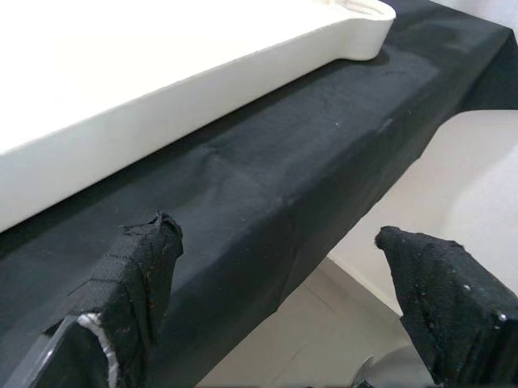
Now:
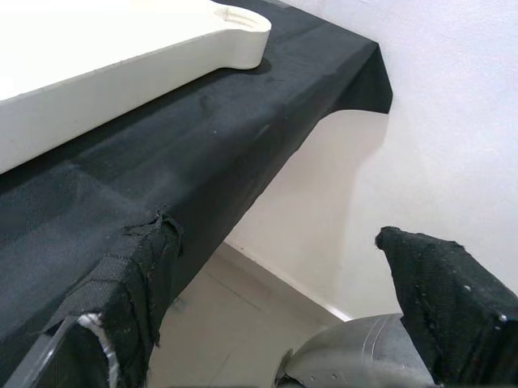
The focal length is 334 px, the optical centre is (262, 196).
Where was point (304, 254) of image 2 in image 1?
hidden
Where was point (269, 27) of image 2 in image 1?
[393, 15]
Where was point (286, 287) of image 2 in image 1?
[364, 292]
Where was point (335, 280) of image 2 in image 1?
hidden
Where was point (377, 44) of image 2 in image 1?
[511, 30]
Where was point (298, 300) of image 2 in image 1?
[376, 307]
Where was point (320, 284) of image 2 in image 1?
hidden
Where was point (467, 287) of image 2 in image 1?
on the gripper
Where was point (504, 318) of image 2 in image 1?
on the gripper
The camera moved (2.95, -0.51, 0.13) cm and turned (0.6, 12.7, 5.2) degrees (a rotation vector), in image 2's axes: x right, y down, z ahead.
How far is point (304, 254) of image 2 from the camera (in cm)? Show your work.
Match in image 1: hidden, so can't triangulate
Estimated depth ≈ 89.0 cm
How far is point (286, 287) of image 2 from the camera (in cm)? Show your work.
Match in image 1: (364, 292)
Lens distortion: small
With the camera's turn undone = (364, 292) rotated by (-0.6, -12.7, -5.2) degrees = (295, 286)
Parallax in x = 295 - 286 = 9 px, too small to triangulate
Estimated depth ≈ 100.1 cm
